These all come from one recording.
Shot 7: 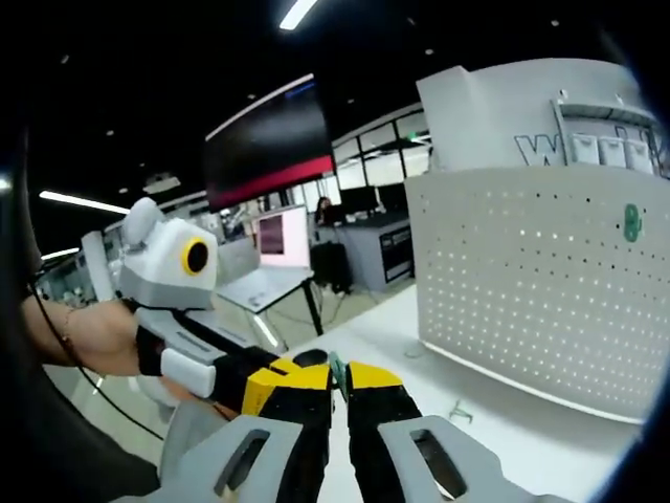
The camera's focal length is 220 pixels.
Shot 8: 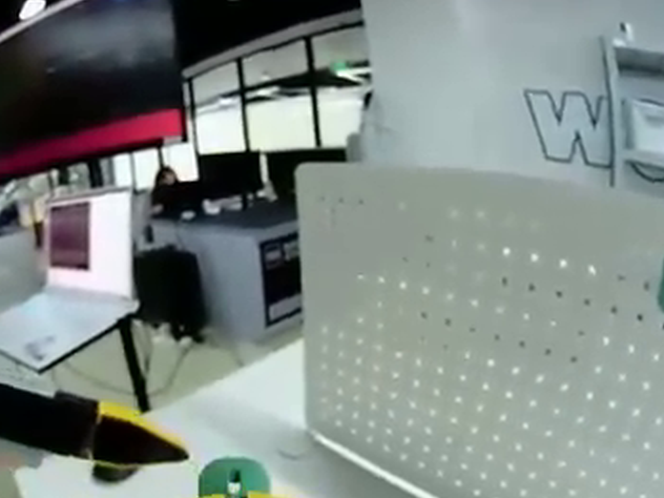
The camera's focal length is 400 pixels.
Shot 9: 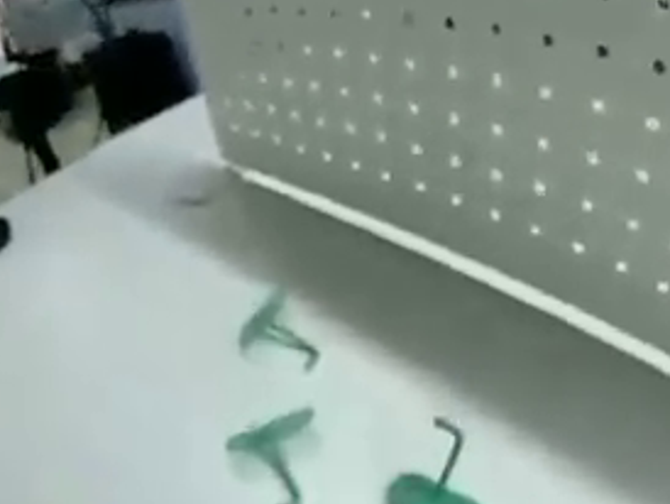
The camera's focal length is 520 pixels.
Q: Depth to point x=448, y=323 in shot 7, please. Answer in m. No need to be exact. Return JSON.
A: {"result_m": 0.4}
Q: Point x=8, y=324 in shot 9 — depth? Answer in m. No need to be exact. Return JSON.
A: {"result_m": 0.3}
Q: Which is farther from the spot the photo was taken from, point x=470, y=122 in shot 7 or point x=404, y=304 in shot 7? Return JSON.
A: {"result": "point x=470, y=122 in shot 7"}
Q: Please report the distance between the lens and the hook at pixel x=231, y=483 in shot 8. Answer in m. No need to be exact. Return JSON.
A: {"result_m": 0.1}
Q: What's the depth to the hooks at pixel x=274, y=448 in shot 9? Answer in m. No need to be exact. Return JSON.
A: {"result_m": 0.2}
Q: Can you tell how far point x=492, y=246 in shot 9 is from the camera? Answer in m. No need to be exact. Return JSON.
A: {"result_m": 0.3}
